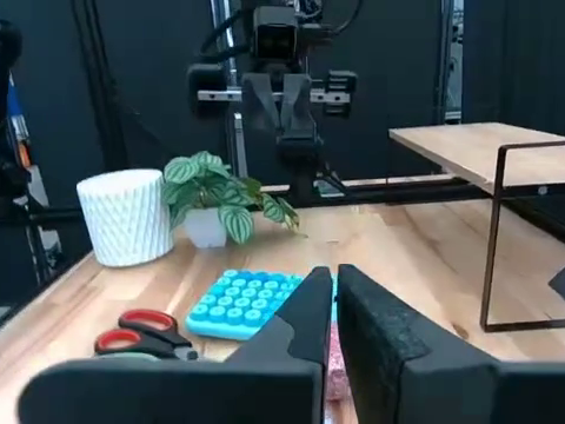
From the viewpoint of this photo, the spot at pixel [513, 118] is 148.2 cm away.
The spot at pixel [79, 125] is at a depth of 149.6 cm.
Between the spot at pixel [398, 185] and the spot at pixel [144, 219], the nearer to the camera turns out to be the spot at pixel [144, 219].
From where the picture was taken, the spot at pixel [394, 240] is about 58.3 cm away.
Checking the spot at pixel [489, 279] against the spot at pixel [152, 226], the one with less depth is the spot at pixel [489, 279].
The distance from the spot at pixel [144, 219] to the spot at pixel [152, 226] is 1.7 cm.
